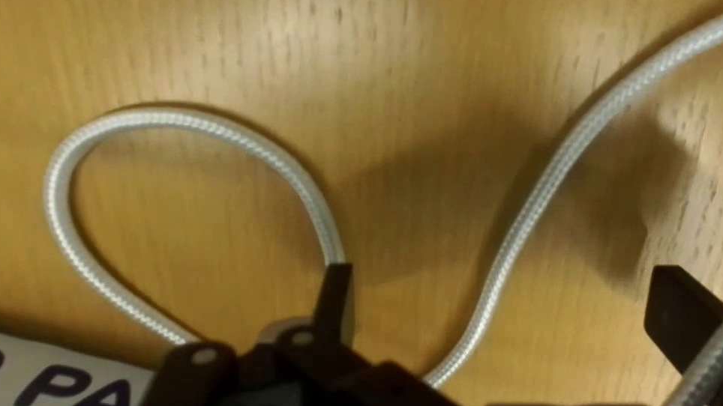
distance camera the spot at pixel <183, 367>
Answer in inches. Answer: Depth: 4.2 in.
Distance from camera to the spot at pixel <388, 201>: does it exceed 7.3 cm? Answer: Yes
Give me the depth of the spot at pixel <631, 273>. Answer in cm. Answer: 16.5 cm.
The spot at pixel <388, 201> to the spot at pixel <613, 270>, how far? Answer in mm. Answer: Looks like 73 mm.
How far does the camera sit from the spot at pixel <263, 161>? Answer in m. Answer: Around 0.166 m.
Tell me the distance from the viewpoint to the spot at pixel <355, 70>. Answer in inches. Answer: Its depth is about 6.0 in.
